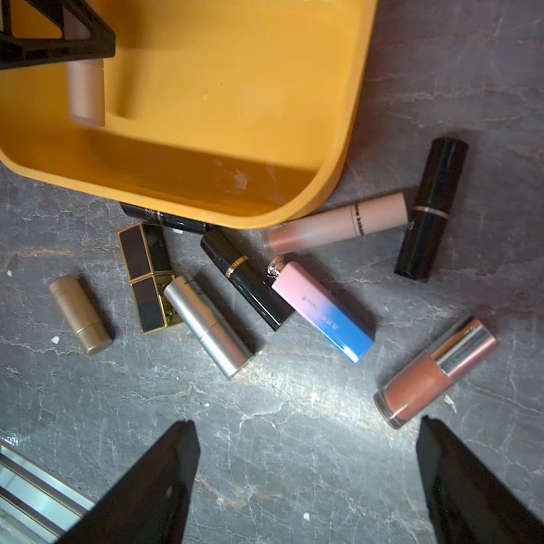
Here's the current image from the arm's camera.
Q1. What's the horizontal offset of the beige tube at column 84, row 70 from the tool tip in this view, in centimeters? Positive means left.
A1. 16.5

Q2. Checking: how far is the beige tube at column 84, row 70 from my camera right now, in centimeters?
A2. 22.7

Q3. wrist view, fingers at the beige tube at column 84, row 70, up or down?
A3. up

